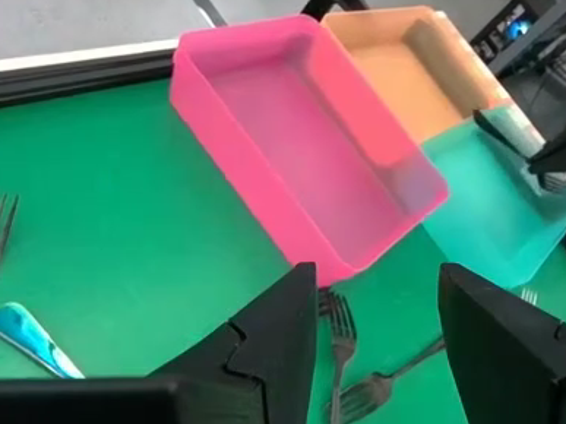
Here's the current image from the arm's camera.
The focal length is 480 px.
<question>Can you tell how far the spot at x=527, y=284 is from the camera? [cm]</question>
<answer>I'd say 57.6 cm.</answer>
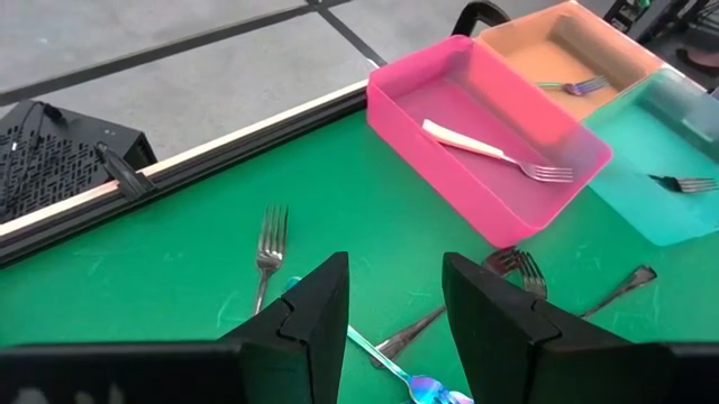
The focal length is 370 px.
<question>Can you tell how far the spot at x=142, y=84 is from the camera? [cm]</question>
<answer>I'd say 152.7 cm.</answer>
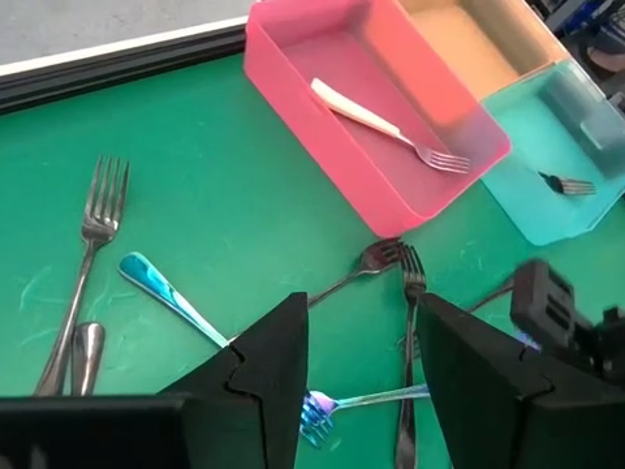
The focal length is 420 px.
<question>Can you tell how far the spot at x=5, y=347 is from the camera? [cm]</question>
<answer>I'd say 27.0 cm.</answer>
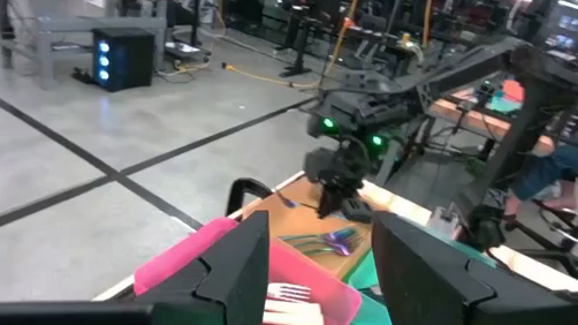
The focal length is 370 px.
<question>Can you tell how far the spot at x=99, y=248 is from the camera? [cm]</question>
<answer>I'd say 168.8 cm.</answer>
